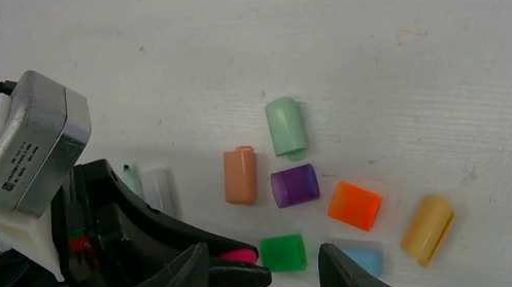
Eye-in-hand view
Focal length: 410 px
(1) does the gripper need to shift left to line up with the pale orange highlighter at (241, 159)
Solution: yes
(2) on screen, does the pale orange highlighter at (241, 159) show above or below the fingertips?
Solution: Above.
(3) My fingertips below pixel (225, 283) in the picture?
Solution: No.
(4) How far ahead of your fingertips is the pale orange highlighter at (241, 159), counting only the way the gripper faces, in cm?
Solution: Approximately 12.5 centimetres.
